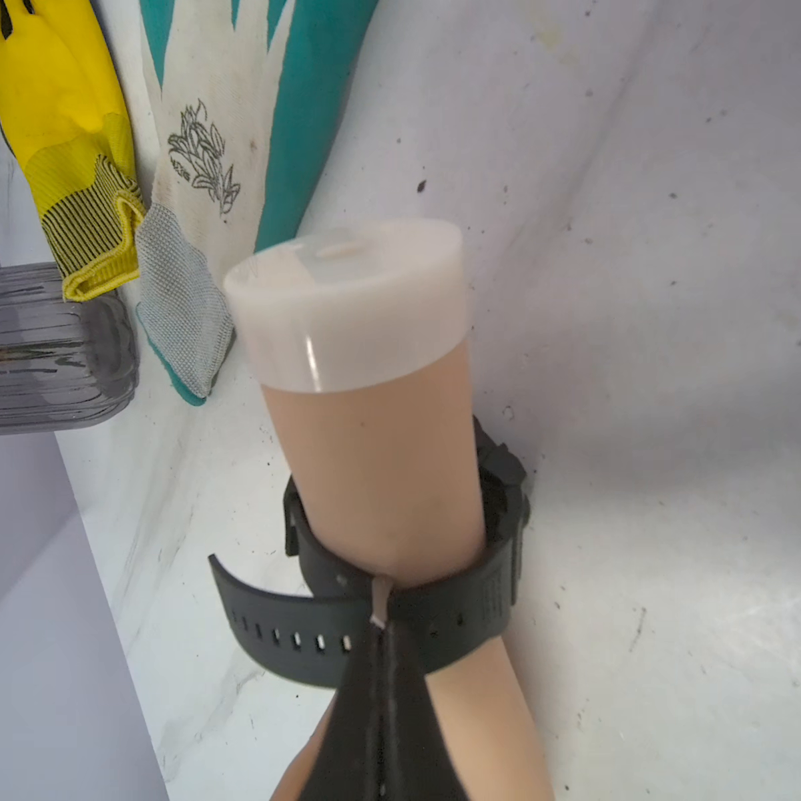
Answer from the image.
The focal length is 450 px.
Input: If this were one lens of a stereo pair, which would show the smaller disparity between left and right images: the black watch or the yellow glove?
Output: The yellow glove.
Input: If every pixel's x is replaced by image width minus x, does the black watch then sit to the right or left of the yellow glove?
Output: Left.
Input: From the camera's view, the space between the black watch and the yellow glove lies on which side of the yellow glove, right or left?
Output: Right.
Input: If you scatter-plot the objects' pixel coordinates on matplotlib's default y-up axes without inverting them, which of the yellow glove or the black watch is plotted higher?
Output: The black watch.
